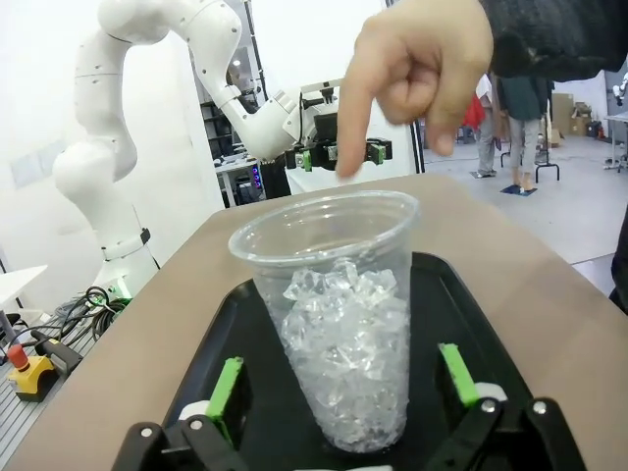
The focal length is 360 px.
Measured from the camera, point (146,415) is 26 centimetres away.
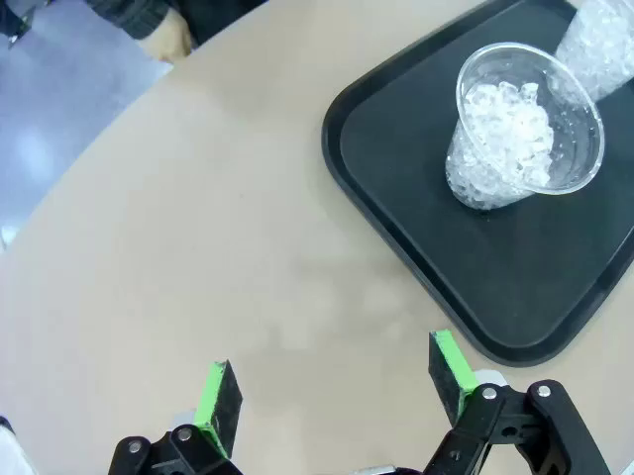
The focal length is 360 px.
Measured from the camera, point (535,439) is 8 centimetres away.
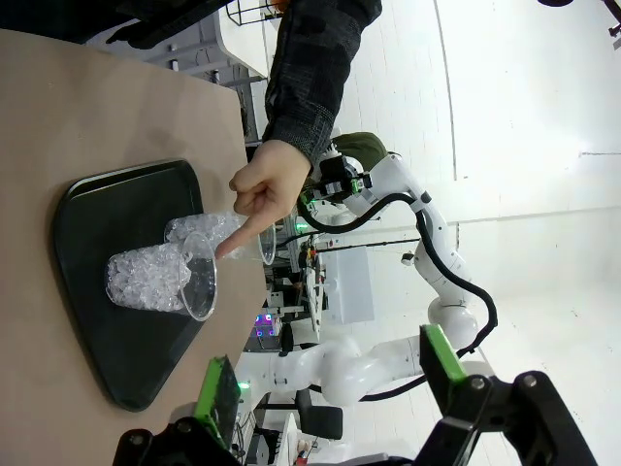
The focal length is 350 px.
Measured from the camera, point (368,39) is 326 centimetres away.
